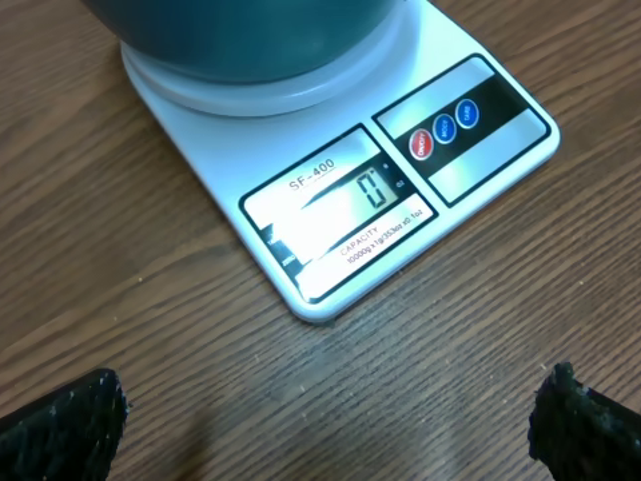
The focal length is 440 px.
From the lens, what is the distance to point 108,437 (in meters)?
0.091

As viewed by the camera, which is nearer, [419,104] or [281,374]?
[281,374]

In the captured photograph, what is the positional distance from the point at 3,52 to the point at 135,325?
0.635 ft

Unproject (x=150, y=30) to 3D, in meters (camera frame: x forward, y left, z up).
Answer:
(0.150, 0.058, 0.072)

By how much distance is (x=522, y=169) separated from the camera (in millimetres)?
193

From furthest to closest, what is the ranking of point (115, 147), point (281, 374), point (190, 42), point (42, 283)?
1. point (115, 147)
2. point (42, 283)
3. point (281, 374)
4. point (190, 42)

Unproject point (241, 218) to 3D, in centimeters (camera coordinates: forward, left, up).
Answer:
(18.3, 3.3, 0.9)

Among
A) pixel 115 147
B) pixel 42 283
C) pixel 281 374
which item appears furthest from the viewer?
pixel 115 147

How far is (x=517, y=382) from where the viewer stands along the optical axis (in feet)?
0.558

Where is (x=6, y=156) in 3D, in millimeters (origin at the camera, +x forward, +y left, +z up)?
(228, 162, 43)

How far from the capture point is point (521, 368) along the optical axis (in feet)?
0.565

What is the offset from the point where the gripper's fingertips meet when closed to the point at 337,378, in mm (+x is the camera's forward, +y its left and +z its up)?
(80, -4, -22)

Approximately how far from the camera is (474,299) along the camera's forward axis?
0.185 meters

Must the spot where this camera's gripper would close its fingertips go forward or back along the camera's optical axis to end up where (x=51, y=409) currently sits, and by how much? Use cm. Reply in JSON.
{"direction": "back", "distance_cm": 2.1}

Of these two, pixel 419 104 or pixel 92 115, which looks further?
pixel 92 115

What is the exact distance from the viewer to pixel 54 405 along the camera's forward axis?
75mm

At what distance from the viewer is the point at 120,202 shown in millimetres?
213

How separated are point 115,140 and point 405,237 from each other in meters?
0.158

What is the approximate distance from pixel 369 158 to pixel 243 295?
0.269 ft

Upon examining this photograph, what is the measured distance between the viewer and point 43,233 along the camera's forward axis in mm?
209

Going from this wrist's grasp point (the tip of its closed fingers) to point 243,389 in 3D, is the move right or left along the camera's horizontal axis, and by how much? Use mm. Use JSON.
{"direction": "left", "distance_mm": 33}

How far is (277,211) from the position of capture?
0.603 feet

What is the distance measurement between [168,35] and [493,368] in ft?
0.571

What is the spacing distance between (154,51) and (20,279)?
120 mm

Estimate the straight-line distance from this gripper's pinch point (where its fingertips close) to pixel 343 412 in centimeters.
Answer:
8.2

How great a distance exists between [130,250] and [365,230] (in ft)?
0.357

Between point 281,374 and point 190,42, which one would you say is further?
point 281,374
